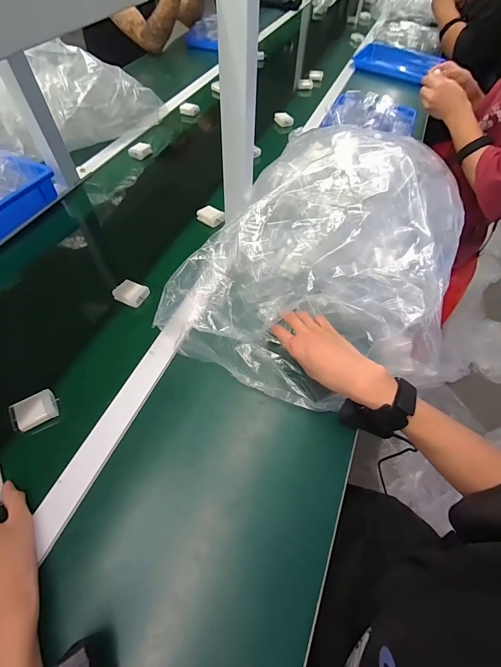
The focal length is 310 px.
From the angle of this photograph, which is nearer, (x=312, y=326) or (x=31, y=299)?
(x=312, y=326)

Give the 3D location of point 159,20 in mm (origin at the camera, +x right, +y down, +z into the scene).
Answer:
(-326, -1120, 1115)

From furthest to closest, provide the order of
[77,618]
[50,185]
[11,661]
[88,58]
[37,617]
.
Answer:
[88,58], [50,185], [77,618], [37,617], [11,661]

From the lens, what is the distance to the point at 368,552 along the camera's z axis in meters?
0.399

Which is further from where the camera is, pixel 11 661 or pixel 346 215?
pixel 346 215

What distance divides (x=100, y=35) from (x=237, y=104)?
1.103 metres

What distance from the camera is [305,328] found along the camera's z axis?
1.477 ft

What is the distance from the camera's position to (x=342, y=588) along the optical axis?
391 millimetres

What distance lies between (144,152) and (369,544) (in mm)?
944

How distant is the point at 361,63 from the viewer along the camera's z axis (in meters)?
1.177

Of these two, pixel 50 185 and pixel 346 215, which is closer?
pixel 346 215

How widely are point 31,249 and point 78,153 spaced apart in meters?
0.317

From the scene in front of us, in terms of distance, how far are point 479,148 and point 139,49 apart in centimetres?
122.7

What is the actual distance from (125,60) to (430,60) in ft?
4.069

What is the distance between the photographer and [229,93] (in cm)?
42.4

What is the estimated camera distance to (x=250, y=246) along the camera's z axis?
0.499m

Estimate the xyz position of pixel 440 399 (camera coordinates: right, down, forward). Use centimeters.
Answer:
(71.1, 24.8, 116.3)

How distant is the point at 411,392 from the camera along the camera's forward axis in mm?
375

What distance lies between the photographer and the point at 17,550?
1.054 feet

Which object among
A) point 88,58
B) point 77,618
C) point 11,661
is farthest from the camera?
point 88,58

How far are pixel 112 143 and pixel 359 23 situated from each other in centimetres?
150.6

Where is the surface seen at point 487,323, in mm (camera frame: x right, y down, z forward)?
(1049, -45, 1379)

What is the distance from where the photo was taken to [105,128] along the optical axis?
2.646 feet
